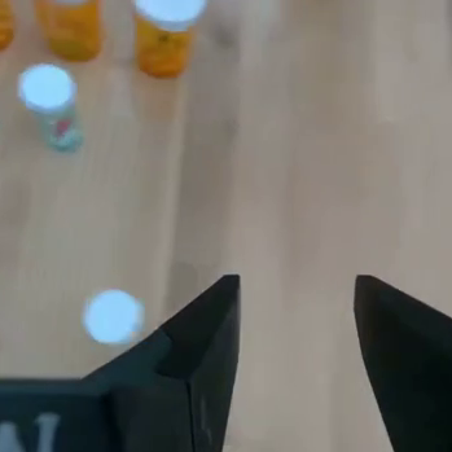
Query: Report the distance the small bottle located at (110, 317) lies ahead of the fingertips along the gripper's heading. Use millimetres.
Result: 82 millimetres
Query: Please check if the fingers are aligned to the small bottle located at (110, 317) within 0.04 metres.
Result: No
